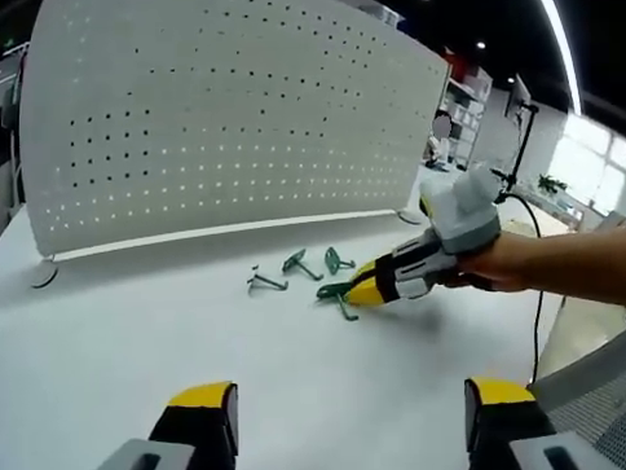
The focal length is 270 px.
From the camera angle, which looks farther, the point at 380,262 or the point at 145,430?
the point at 380,262

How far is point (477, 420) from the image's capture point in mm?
66

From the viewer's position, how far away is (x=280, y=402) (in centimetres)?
18.3

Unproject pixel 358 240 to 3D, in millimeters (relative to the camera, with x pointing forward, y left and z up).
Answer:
(448, -76, -8)

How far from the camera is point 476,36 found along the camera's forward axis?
280.7 cm

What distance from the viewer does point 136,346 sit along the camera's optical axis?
0.197 meters

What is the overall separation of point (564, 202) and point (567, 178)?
6.168 feet

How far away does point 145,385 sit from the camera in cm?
16.7

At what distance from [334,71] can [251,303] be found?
0.339m

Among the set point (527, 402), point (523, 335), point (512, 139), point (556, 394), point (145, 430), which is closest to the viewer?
point (527, 402)

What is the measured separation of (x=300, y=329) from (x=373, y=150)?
351 millimetres

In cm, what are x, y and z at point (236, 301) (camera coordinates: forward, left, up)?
(27.8, 8.3, -6.8)

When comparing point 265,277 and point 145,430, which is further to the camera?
point 265,277

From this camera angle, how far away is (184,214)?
353 mm

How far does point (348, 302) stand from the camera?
302 millimetres

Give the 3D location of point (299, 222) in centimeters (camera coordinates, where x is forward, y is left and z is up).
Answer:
(46.9, 2.3, 2.2)

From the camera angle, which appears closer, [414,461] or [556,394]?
[414,461]

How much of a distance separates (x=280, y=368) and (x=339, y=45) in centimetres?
41.8

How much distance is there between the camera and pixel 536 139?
3.849m

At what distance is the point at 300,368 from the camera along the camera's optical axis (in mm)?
216

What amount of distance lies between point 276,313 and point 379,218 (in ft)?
1.146

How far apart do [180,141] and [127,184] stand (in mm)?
88

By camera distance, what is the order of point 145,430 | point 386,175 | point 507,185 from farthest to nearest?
point 507,185, point 386,175, point 145,430
